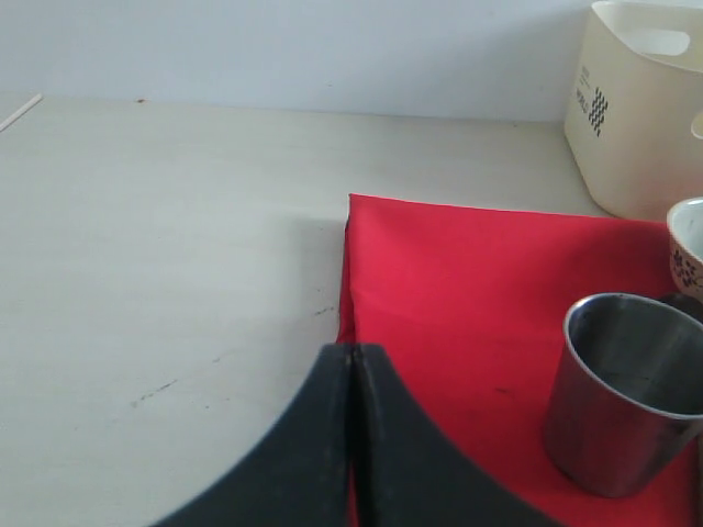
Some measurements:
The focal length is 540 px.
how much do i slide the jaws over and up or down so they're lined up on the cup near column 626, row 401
You'd go 115 millimeters to the right and 73 millimeters down.
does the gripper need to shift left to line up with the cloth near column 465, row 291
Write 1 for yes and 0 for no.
0
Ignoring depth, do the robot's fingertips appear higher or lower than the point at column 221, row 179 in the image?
In the image, the robot's fingertips appear lower than the point at column 221, row 179.
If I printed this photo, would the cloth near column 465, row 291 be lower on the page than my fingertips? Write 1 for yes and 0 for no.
0.
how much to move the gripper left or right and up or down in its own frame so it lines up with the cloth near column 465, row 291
The in-plane displacement from the gripper axis to the cloth near column 465, row 291 amounts to 81 millimeters to the right and 100 millimeters down.
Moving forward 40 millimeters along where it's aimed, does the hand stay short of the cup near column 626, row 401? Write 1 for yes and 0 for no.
1
